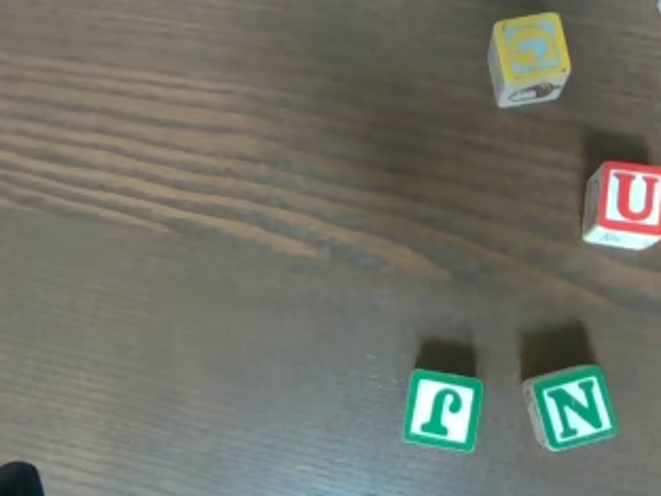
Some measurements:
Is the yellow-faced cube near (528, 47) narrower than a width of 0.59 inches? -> no
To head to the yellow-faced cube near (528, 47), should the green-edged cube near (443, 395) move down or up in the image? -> up
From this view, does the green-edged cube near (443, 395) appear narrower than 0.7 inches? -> no
